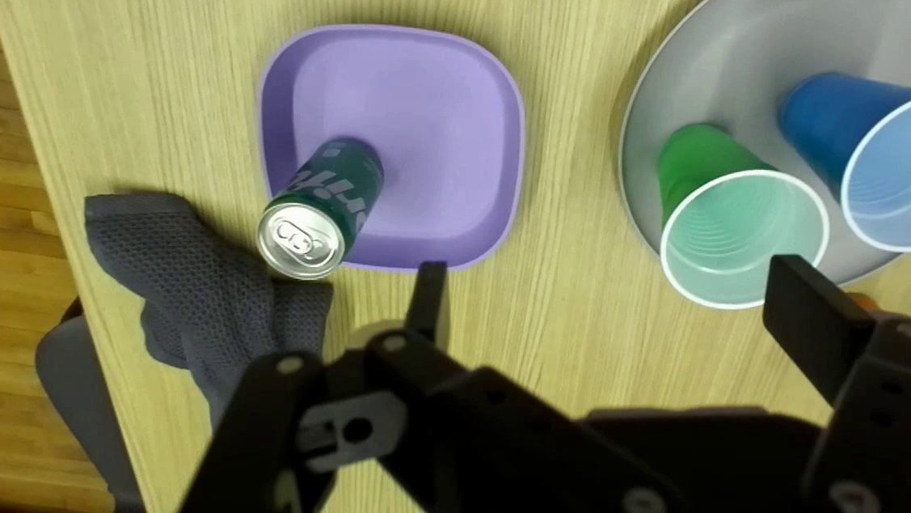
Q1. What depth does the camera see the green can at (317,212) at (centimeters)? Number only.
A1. 34.4

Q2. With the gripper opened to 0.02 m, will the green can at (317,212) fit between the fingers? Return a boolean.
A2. False

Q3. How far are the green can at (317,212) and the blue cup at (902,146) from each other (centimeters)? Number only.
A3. 36.3

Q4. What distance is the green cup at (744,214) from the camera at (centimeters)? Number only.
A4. 40.8

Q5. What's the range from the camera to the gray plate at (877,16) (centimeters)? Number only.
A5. 38.9

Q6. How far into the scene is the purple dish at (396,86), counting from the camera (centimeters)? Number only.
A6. 41.8

